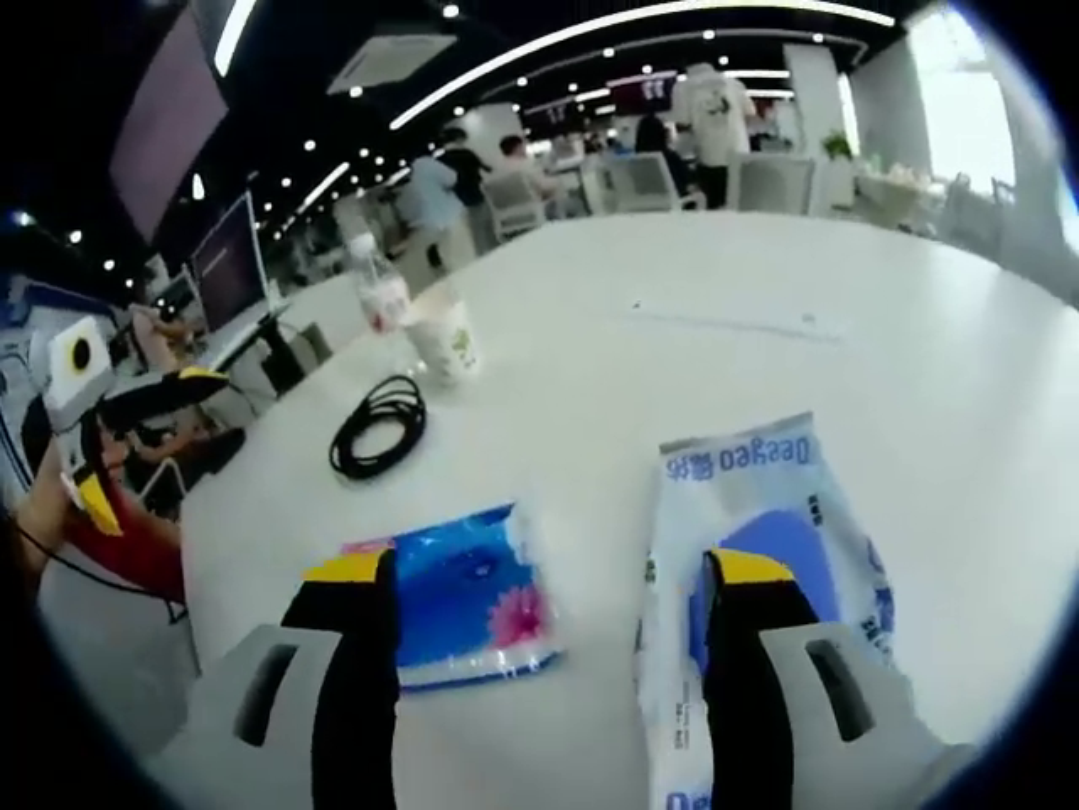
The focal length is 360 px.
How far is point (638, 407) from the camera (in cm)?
26.1
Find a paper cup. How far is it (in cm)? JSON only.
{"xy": [435, 324], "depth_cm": 31.7}
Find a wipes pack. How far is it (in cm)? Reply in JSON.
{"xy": [754, 490], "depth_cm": 16.7}
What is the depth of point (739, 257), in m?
0.456
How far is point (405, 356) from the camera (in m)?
0.460
